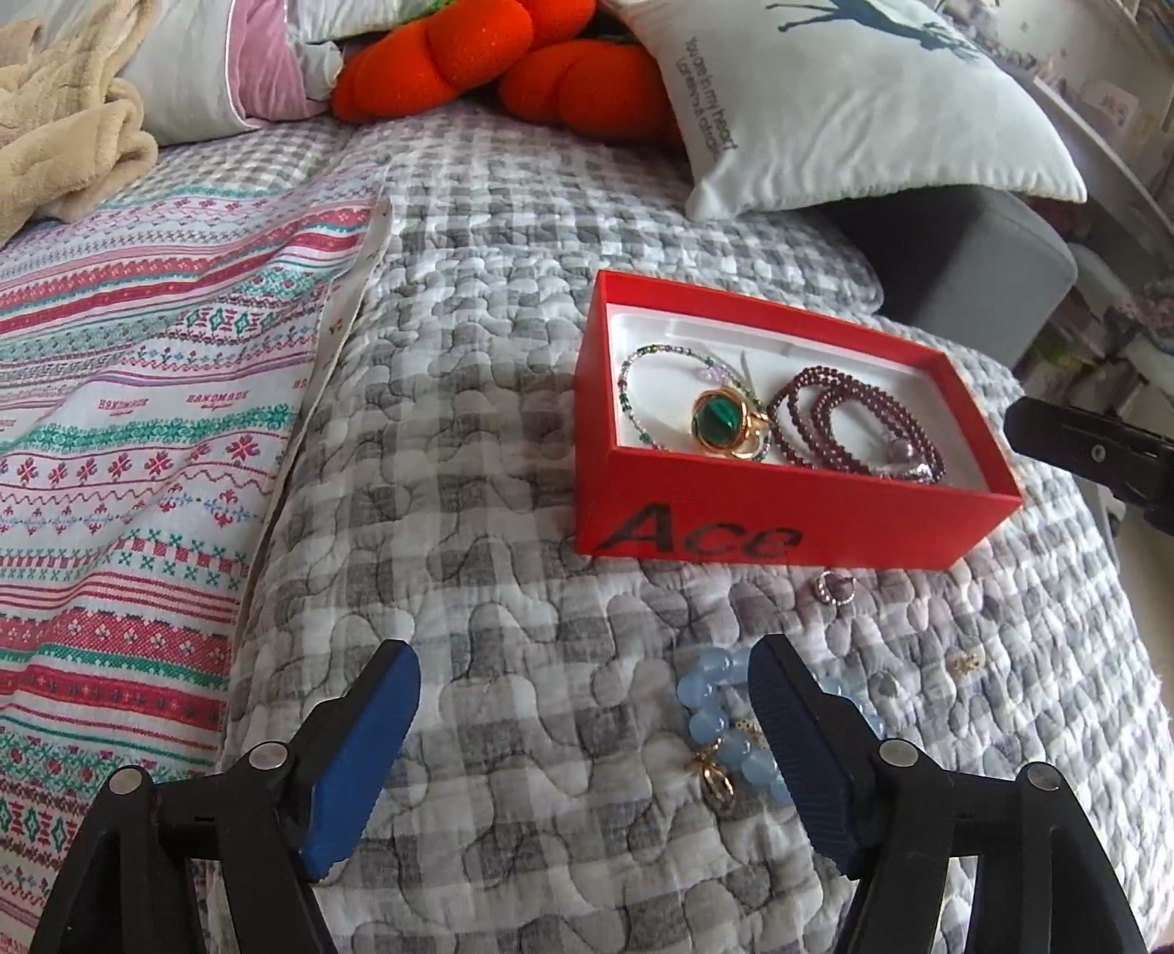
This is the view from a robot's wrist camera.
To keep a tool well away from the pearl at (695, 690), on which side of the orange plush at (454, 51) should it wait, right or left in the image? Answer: Left.
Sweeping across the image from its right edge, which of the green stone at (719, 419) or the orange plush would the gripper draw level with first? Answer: The green stone.
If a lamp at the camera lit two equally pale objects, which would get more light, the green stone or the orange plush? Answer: The green stone.
